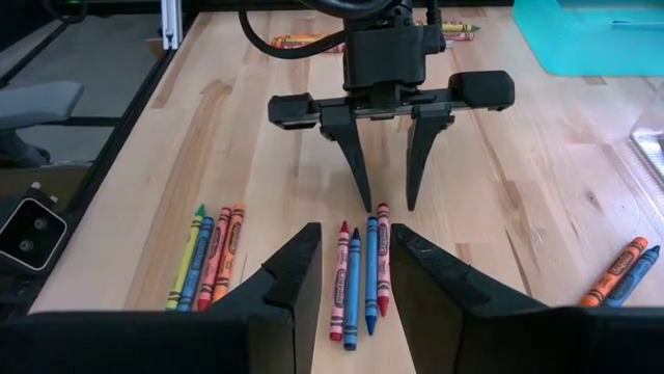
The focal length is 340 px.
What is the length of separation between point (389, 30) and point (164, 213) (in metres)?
0.235

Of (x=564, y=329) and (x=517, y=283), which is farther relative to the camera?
(x=517, y=283)

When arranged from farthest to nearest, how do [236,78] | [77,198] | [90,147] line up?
1. [90,147]
2. [236,78]
3. [77,198]

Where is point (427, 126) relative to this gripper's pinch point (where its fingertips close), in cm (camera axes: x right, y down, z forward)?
(6.4, -6.3, 14.3)

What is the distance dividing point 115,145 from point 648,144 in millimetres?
533

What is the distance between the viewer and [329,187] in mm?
306

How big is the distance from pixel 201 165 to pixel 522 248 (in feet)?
0.958

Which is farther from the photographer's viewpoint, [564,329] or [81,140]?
[81,140]

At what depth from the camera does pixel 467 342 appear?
0.198 feet

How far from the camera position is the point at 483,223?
27.8cm

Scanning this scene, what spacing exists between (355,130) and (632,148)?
0.285 meters

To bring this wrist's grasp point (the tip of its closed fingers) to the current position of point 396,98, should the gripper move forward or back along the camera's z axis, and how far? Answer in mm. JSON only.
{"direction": "forward", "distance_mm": 140}

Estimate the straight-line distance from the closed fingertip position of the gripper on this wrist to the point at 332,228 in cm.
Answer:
17.2

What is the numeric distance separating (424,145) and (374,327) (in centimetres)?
13.8

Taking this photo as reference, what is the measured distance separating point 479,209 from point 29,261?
1.152 feet

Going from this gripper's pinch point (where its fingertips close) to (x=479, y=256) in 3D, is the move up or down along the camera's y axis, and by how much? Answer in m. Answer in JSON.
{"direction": "down", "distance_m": 0.037}

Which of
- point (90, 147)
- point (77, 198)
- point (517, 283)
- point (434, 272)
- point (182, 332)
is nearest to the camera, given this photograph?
point (182, 332)

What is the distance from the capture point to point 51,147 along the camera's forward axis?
5.084 ft

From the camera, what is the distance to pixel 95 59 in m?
2.010

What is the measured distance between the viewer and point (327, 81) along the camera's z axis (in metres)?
0.408

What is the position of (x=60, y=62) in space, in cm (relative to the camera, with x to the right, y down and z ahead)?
(-161.6, -73.6, 200.5)

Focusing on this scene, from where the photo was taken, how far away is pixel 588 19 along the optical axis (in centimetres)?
47.8

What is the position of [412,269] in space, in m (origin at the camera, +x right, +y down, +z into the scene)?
(0.021, 0.021, 0.083)

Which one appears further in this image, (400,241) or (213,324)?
(400,241)

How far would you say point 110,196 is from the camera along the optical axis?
1.007ft

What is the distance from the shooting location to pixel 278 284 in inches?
2.63

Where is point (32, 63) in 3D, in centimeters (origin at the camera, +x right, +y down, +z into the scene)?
(-178.4, -72.9, 200.6)
